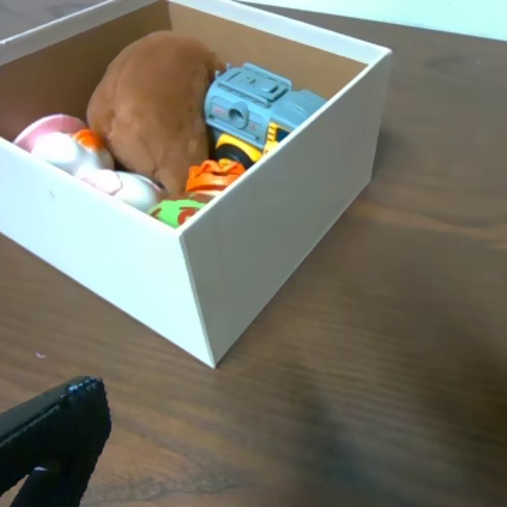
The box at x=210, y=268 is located 11.2 cm from the end effector's fingertips.
